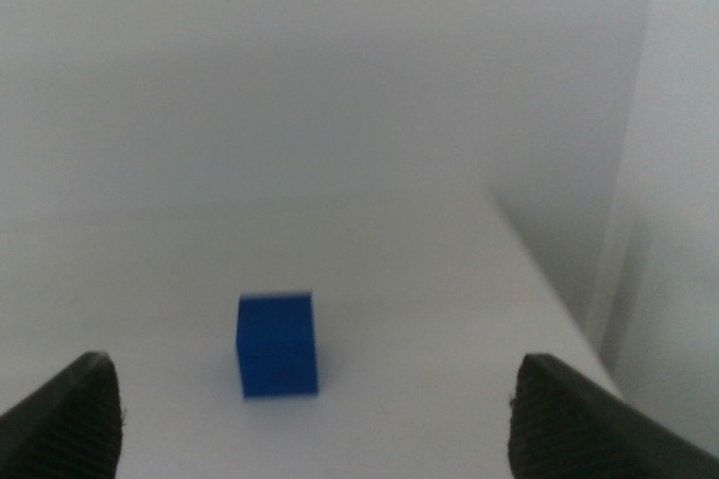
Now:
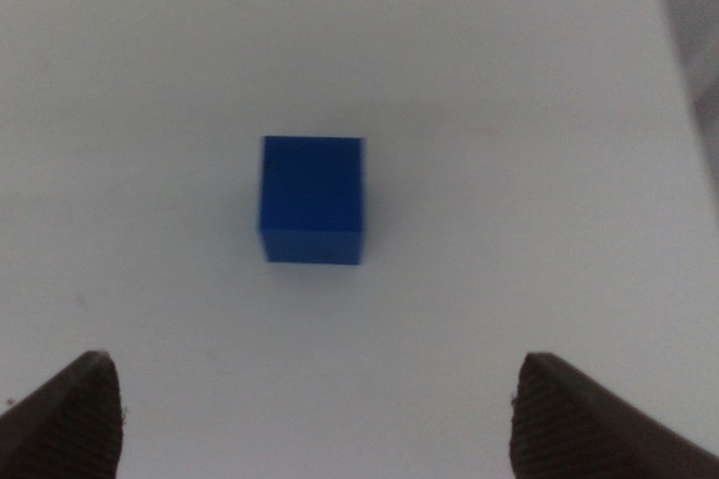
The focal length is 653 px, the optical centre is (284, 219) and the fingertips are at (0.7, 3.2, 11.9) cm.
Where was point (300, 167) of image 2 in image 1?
[266, 315]
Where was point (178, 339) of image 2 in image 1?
[167, 458]
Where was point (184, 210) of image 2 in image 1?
[174, 372]
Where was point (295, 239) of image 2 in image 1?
[265, 361]
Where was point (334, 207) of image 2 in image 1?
[294, 335]
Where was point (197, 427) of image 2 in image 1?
out of view
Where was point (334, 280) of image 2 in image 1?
[298, 408]
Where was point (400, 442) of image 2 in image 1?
out of view
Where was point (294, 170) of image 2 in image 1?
[262, 317]
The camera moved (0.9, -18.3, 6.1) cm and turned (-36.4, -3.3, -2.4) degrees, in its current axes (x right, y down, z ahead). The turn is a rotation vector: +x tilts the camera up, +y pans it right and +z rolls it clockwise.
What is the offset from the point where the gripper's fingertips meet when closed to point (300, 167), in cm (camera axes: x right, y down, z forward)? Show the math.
In image 1: (266, 315)
Lens distortion: small
Corrected for the turn = (266, 315) rotated by (36.4, 3.3, 2.4) degrees = (310, -129)
Parallax in y = -129 - 167 = -296 px
Pixels from centre = -129 - 219 = -348 px
Depth = (focal length × move down - pixels from centre × move ahead) / parallax = (653 × (-18.3) - (-348) × 6.1) / (-296) = (-11949.9 - (-2122.8)) / (-296) = -9827.1 / (-296) = 33.2 cm
Right of the camera = (x - centre x) × depth / focal length = (300 - 284) × 33.2 / 653 = 0.8 cm
Down from the camera = (y - centre y) × depth / focal length = (167 - 219) × 33.2 / 653 = -2.6 cm
From the fingertips = (right, down, depth) - fingertips = (0.8, -2.6, 33.2) - (0.7, 3.2, 11.9) = (0.1, -5.8, 21.3) cm
Between the fingers? no
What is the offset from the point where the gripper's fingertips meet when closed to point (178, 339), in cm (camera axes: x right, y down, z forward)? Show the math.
In image 1: (167, 458)
Lens distortion: small
Corrected for the turn = (167, 458) rotated by (36.4, 3.3, 2.4) degrees = (208, 24)
Parallax in y = 24 - 339 = -315 px
Pixels from centre = 24 - 219 = -195 px
Depth = (focal length × move down - pixels from centre × move ahead) / parallax = (653 × (-18.3) - (-195) × 6.1) / (-315) = (-11949.9 - (-1189.5)) / (-315) = -10760.4 / (-315) = 34.2 cm
Right of the camera = (x - centre x) × depth / focal length = (178 - 284) × 34.2 / 653 = -5.6 cm
Down from the camera = (y - centre y) × depth / focal length = (339 - 219) × 34.2 / 653 = 6.3 cm
From the fingertips = (right, down, depth) - fingertips = (-5.6, 6.3, 34.2) - (0.7, 3.2, 11.9) = (-6.3, 3.1, 22.3) cm
Between the fingers? no
